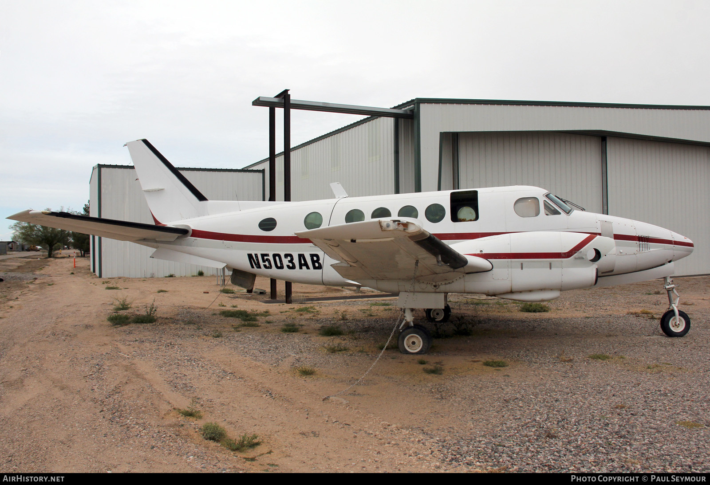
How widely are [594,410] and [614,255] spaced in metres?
3.72

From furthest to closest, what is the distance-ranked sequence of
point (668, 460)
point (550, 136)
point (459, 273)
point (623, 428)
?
point (550, 136)
point (459, 273)
point (623, 428)
point (668, 460)

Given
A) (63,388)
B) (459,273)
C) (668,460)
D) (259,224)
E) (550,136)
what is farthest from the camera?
(550,136)

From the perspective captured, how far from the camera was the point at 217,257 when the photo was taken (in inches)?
356

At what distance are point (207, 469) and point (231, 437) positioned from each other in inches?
25.7

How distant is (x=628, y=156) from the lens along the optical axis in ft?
59.0

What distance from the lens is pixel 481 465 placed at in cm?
336

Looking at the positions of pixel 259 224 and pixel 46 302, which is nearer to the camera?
pixel 259 224

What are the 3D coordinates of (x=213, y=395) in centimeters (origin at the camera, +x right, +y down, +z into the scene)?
(-175, 189, 509)

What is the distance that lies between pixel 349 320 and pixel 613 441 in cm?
708

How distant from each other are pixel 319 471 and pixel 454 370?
3268 millimetres

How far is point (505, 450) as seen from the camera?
11.8 feet

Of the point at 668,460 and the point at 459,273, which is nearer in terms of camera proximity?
the point at 668,460

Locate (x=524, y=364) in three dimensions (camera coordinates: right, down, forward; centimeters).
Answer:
(257, 186, 624)

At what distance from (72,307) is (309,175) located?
43.7ft

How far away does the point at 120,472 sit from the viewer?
3.18 meters

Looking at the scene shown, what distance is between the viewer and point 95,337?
8.04 meters

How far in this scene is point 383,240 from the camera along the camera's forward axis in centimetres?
537

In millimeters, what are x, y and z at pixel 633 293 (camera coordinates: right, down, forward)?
(9933, 1831, 14680)

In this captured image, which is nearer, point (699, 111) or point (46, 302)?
point (46, 302)

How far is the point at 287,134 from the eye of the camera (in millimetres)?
13000

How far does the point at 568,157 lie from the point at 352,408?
1636 cm

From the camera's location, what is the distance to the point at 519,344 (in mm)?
7559
